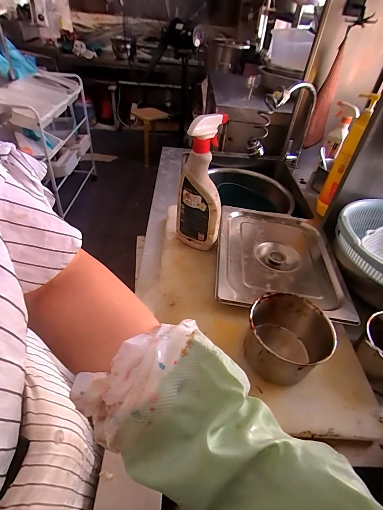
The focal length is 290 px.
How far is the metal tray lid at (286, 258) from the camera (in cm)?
63.2
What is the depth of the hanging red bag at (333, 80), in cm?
95.7
